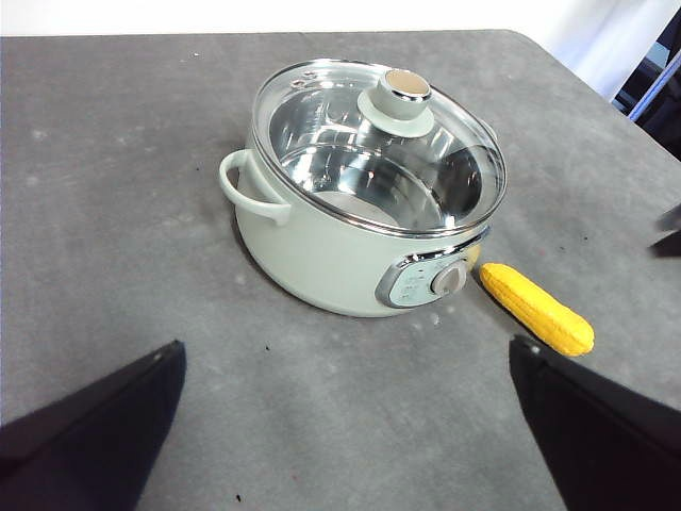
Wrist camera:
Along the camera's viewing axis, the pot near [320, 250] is 15.4 inches out.
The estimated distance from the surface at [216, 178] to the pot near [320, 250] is 8.7 inches.
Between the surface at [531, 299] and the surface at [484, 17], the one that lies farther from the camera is the surface at [484, 17].
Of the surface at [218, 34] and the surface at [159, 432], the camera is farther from the surface at [218, 34].
